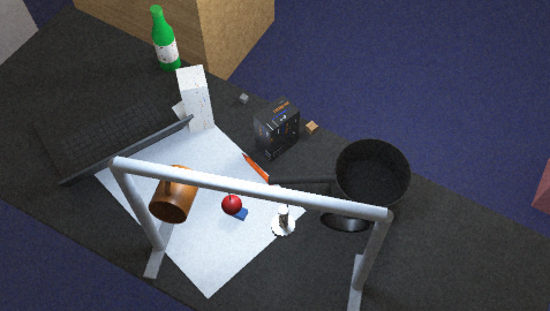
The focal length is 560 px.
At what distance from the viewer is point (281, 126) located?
1.433 meters

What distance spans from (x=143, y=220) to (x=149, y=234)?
0.263 feet

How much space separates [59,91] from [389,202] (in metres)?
0.989

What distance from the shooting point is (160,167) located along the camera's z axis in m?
1.026

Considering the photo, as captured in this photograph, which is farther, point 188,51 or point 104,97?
point 188,51

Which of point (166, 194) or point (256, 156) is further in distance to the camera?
point (256, 156)

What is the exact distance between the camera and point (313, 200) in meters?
0.992

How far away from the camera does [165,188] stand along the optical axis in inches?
41.00

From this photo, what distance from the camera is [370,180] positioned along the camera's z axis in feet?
4.975

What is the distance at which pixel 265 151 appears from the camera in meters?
1.526

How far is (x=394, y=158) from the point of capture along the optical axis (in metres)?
1.475

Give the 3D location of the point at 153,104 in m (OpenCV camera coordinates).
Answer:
(-0.341, -0.146, 1.630)

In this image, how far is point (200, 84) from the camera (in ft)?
4.692

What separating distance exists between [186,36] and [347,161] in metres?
1.203

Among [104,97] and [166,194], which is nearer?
[166,194]

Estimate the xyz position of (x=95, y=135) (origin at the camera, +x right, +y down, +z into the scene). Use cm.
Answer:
(-48.7, -5.5, 157.9)

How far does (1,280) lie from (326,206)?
5.954 feet
